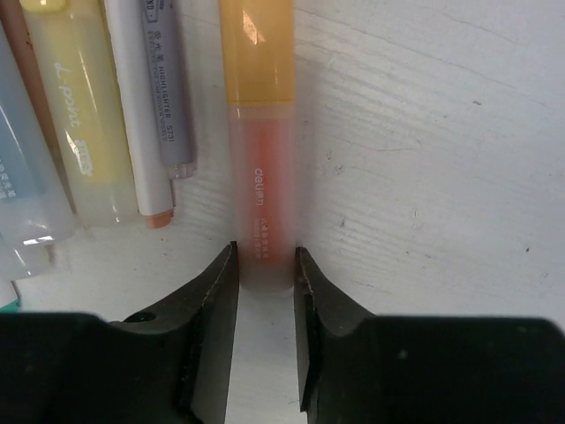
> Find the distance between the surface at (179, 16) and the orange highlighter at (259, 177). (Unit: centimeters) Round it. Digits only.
6
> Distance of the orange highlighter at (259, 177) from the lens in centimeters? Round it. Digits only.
12
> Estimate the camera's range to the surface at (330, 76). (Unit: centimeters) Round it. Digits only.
13
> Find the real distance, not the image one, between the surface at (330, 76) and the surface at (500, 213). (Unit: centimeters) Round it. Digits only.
9
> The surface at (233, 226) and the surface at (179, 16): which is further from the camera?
surface at (233, 226)
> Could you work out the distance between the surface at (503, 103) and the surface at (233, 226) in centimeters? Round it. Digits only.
12
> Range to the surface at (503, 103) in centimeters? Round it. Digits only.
13
